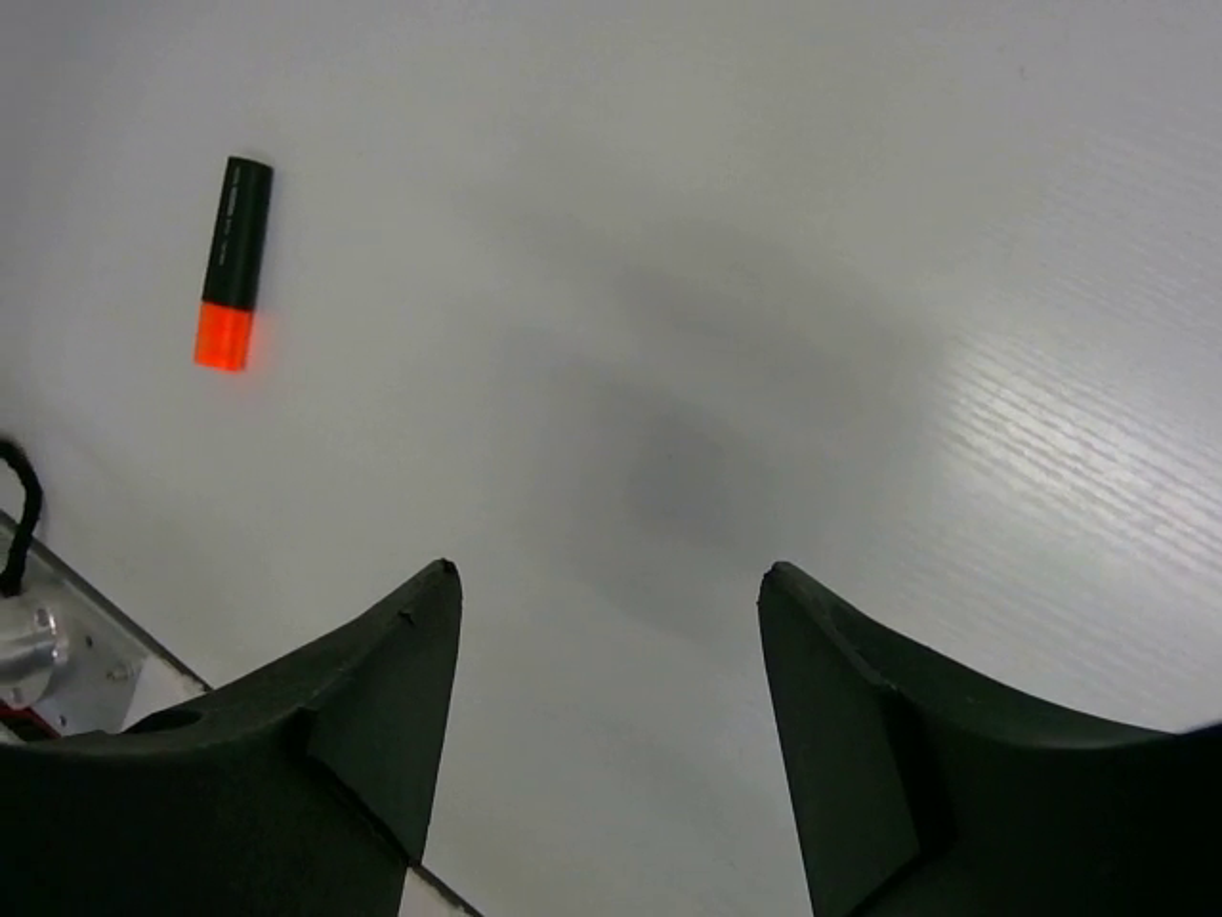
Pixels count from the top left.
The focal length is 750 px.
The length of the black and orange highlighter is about 103 mm.
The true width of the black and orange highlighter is 24 mm.
